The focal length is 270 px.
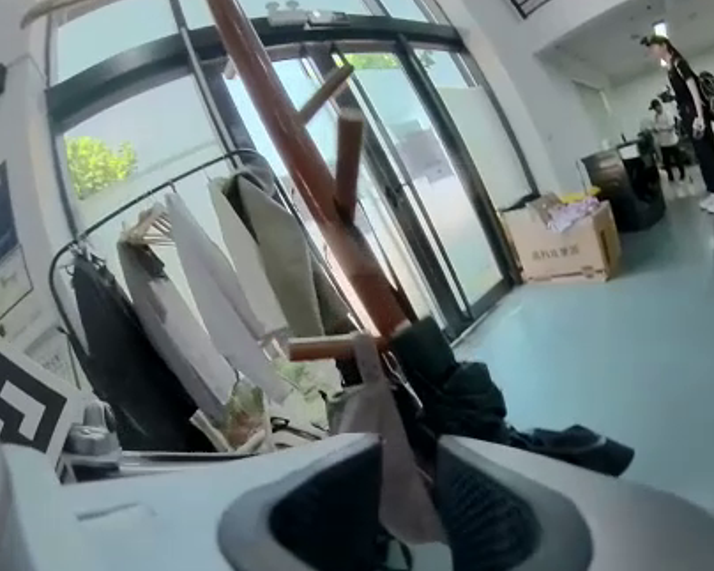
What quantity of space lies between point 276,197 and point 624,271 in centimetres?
218.0

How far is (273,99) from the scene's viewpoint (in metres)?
0.207

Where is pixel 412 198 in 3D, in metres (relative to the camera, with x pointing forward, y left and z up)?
(1.753, -0.365, 0.595)

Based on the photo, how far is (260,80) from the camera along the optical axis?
0.676 ft

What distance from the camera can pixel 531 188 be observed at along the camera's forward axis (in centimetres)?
235.6

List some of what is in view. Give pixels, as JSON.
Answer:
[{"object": "cap", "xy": [386, 462]}]

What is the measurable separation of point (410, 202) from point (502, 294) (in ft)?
3.640

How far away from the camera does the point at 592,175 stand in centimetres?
189.4

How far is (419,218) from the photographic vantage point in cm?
177.0

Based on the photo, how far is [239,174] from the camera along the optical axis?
2.913 feet

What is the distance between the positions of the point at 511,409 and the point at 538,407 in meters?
0.124

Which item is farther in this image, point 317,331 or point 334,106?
point 334,106

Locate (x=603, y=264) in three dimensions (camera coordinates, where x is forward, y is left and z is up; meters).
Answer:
(1.325, -1.629, 0.178)

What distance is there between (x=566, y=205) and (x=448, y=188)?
3.204 ft

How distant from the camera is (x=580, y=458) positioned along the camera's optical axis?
137 mm

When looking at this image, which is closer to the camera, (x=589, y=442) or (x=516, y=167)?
(x=589, y=442)

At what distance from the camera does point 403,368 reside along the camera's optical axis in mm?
202

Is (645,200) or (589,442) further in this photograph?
(645,200)
